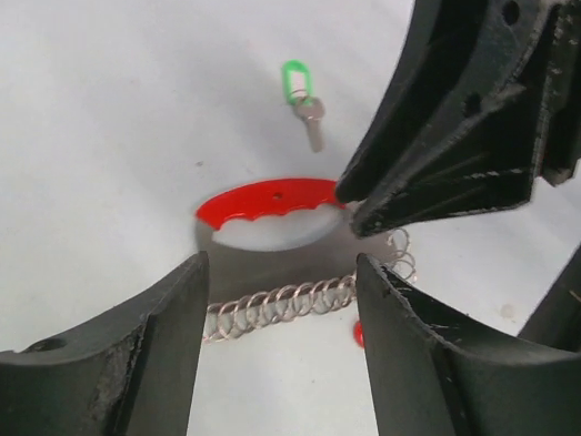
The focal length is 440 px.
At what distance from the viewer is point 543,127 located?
0.16 meters

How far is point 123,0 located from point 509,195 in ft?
1.12

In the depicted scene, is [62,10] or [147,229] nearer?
[147,229]

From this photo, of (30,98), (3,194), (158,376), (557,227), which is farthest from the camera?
(557,227)

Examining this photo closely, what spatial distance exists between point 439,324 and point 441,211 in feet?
0.41

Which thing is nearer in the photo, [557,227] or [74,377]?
[74,377]

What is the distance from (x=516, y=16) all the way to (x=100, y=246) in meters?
0.25

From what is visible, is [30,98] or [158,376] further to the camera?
[30,98]

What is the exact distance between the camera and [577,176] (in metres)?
0.42

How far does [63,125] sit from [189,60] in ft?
0.37

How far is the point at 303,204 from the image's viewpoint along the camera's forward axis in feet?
1.05

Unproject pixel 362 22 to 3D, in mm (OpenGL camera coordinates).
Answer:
(72, 195, -430)

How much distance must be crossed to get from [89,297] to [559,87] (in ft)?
0.84

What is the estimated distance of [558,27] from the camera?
0.13 metres

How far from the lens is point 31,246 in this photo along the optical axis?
0.853ft

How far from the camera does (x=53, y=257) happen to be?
0.856ft

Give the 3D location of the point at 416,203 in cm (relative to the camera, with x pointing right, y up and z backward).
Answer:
(5.7, 0.7, -19.7)

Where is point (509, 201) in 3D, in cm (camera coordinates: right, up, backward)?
(9.9, 0.8, -19.7)

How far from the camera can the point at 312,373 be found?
27.2 centimetres

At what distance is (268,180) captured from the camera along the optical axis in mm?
324

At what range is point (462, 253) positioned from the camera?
0.34 meters

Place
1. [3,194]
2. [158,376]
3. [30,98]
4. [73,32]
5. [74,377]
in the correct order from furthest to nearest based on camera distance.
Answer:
[73,32]
[30,98]
[3,194]
[158,376]
[74,377]

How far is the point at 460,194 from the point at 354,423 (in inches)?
6.20
